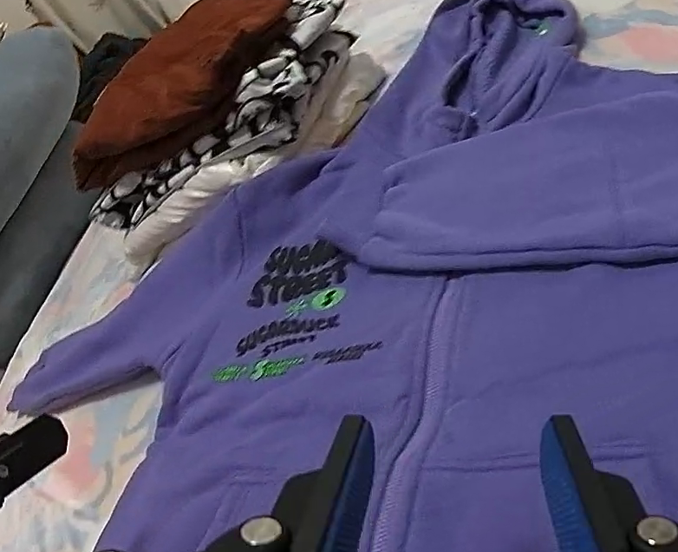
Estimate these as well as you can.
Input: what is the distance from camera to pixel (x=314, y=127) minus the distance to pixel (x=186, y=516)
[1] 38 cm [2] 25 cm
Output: [2]
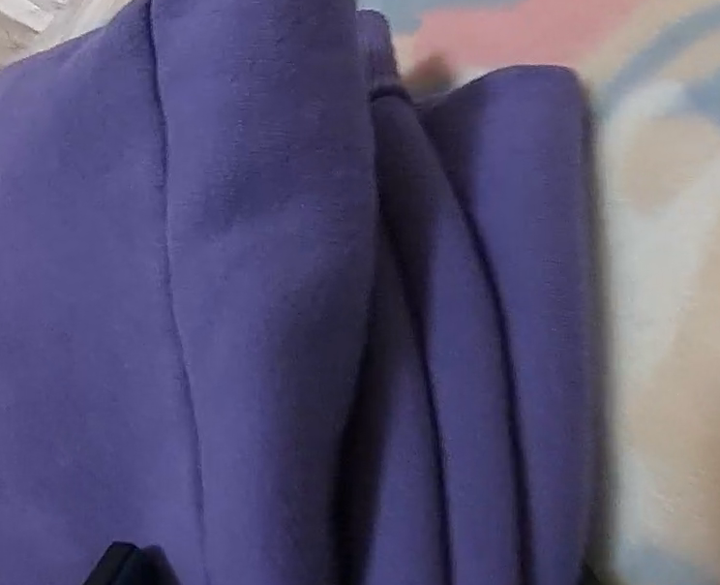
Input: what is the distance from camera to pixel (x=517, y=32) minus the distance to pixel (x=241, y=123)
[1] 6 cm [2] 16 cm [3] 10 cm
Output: [1]
